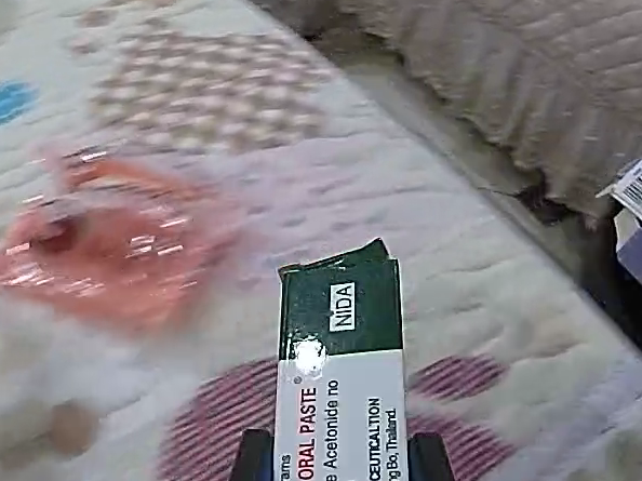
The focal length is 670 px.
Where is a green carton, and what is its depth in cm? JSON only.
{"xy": [340, 454], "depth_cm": 10.9}
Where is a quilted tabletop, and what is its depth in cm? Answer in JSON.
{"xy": [90, 97], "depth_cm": 32.7}
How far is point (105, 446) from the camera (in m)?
0.218
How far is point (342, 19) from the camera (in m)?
1.194
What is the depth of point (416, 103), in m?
1.129
